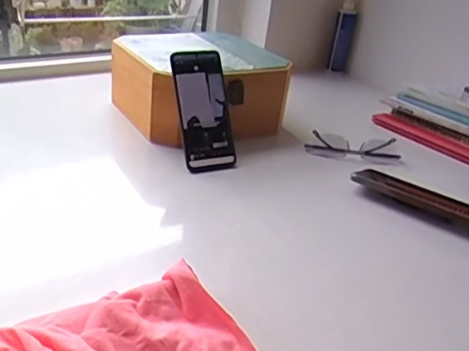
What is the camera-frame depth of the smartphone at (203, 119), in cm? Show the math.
Edges: (194, 51), (212, 171)
Physical span parallel to the image plane ~ 17.0 cm
Span in pixels = sqrt((212 - 194)**2 + (171 - 51)**2) = 121 px
Focal length ~ 520 px
Depth = focal length * physical span / span in pixels = 520 * 17.0 / 121 = 73.1 cm
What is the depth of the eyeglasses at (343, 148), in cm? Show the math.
Edges: (303, 146), (401, 156)
Physical span parallel to the image plane ~ 15.3 cm
Span in pixels = sqrt((401 - 303)**2 + (156 - 146)**2) = 99 px
Depth = focal length * physical span / span in pixels = 520 * 15.3 / 99 = 80.4 cm
